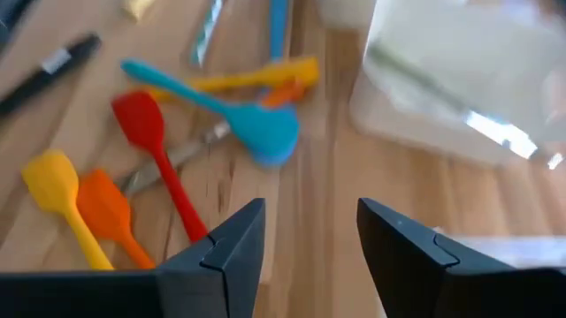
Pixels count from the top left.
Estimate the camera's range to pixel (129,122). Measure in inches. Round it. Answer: 11 inches
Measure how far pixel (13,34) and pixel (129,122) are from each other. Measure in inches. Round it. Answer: 8 inches
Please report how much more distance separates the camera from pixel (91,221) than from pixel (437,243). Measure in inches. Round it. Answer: 7 inches
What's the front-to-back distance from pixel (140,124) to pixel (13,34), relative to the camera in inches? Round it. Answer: 2 inches
